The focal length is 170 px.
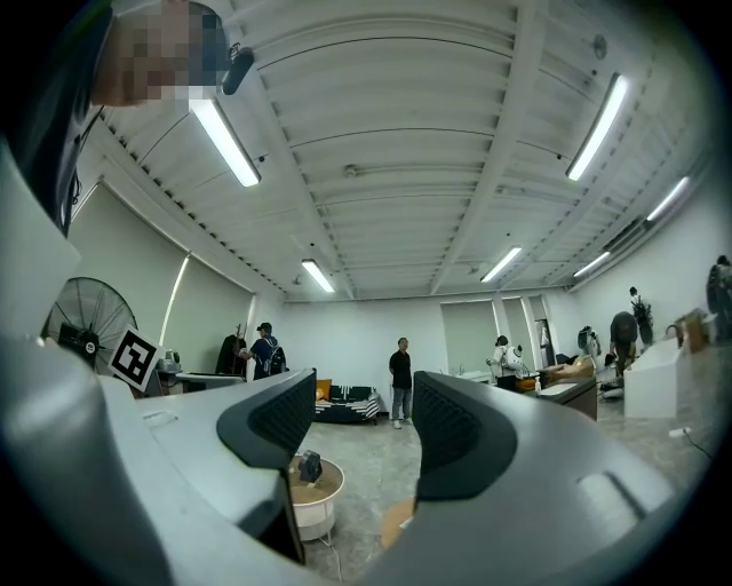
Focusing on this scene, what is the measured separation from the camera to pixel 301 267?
3207mm

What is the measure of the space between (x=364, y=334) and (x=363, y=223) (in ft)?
8.717

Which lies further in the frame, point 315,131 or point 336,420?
point 336,420

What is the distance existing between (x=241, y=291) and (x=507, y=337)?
20.774ft

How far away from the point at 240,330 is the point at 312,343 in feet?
5.519

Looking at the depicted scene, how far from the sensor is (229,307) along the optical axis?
293.4cm

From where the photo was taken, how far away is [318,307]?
4399mm

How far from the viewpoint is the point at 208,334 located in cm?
241.9

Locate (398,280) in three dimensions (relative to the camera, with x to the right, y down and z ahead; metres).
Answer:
(0.790, -0.157, 3.771)

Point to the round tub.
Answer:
(309,499)

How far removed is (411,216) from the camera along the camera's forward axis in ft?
6.720

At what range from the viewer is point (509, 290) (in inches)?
153.71

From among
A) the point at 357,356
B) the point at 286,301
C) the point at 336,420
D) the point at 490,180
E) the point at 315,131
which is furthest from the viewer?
the point at 286,301

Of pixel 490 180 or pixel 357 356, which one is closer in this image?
pixel 490 180

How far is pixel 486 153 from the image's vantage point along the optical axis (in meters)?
1.184

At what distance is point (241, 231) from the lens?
7.196ft

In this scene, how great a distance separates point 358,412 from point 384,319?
209.3 cm

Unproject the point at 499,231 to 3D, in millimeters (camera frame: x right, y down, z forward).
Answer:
(2059, -851, 2149)
